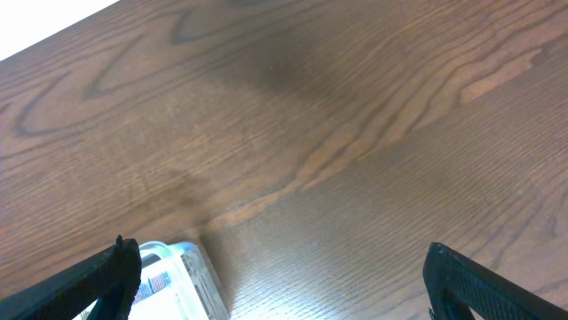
Could you work out how far sideways the hand must move to line up with the container at (x=192, y=276), in cm? Answer: left by 8.9 cm
How far does the TCP still need to travel forward to reach the level of the container at (x=192, y=276), in cm? Answer: about 13.7 cm
